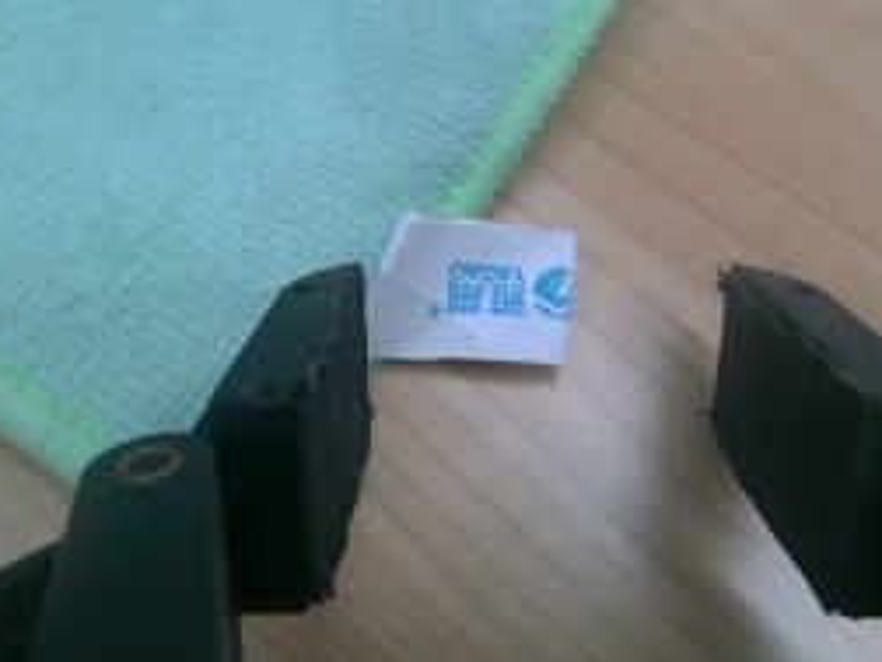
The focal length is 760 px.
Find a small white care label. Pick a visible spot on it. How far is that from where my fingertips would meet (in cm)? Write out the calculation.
Where the fingertips would meet: at (538, 324), depth ≈ 11.2 cm
Small white care label: at (470, 288), depth ≈ 11.2 cm
Forward = object depth − fingertip depth = 11.2 − 11.2 = 0.0 cm
Right of the fingertips ≈ -1.0 cm
Down from the fingertips ≈ -0.5 cm
Distance = √(forward² + right² + down²) = √(0.0² + (-1.0)² + (-0.5)²) = 1.1 cm
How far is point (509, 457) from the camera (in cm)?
10.8
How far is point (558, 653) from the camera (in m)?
0.098
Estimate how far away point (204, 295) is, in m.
0.103
